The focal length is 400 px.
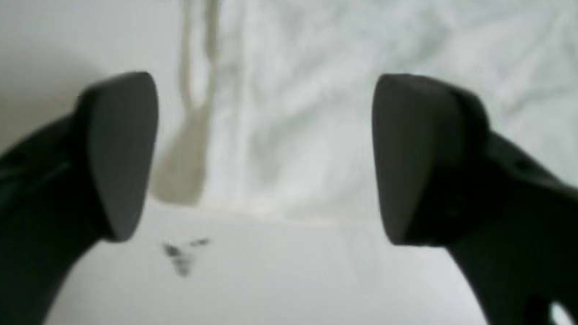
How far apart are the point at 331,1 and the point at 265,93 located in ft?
0.129

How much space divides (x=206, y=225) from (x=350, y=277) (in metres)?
0.044

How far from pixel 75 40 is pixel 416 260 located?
119 millimetres

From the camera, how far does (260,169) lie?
116mm

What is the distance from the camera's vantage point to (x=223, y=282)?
0.361 feet

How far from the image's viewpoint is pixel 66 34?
0.347ft

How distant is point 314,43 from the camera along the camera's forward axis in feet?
0.403

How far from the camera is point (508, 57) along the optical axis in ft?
0.461

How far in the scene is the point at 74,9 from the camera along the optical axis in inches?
4.21

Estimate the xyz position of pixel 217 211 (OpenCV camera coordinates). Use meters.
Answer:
(-0.020, 0.014, 0.112)

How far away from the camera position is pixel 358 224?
4.75 inches

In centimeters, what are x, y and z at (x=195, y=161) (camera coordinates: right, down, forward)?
(-2.7, 0.0, 11.2)

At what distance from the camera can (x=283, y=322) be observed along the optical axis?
0.370ft

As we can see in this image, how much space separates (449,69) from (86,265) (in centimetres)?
12.6

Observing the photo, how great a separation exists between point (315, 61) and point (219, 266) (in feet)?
0.220

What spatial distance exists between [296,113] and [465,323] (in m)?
0.081

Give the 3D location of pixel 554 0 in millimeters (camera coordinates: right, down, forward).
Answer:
(102, -62, 150)

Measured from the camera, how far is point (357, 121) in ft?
0.405

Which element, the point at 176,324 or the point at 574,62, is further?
the point at 574,62
